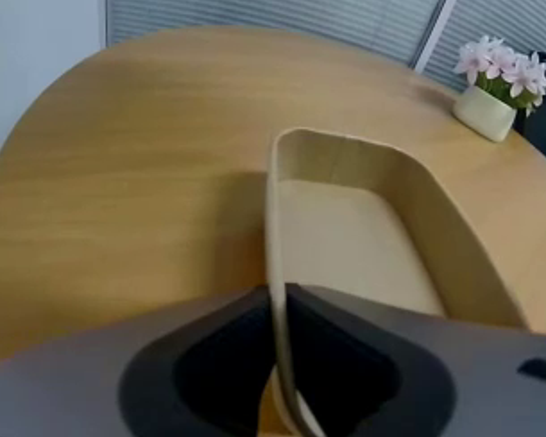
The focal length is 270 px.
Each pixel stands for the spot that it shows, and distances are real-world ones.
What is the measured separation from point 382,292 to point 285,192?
0.289 ft

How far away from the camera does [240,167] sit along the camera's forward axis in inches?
8.52

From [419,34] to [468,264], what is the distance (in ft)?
2.417

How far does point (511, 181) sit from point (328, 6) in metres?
0.577

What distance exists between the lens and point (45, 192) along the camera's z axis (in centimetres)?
15.3

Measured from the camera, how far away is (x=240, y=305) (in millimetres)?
94

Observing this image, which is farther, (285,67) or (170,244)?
(285,67)

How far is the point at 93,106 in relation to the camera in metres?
0.224

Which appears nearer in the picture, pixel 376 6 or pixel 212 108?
pixel 212 108

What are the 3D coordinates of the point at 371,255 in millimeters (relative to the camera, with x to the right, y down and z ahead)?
(61, 24, 167)

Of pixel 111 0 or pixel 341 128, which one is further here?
pixel 111 0

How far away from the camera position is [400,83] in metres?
0.484

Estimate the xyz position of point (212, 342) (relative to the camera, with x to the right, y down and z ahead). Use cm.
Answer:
(-1.7, 3.5, 7.5)

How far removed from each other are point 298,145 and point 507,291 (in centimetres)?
15.9

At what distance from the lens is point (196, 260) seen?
0.514 ft

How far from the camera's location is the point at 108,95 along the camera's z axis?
0.240 meters

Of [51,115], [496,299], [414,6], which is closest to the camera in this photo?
[496,299]

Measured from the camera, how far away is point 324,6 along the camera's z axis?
21.30 inches

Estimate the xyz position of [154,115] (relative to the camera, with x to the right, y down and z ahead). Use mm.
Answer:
(-116, -96, 236)

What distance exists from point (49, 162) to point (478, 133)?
0.614 m

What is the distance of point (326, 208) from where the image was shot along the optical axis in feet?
0.595

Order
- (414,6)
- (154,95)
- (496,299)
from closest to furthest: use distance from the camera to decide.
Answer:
(496,299) → (154,95) → (414,6)

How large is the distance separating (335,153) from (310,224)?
0.052 m
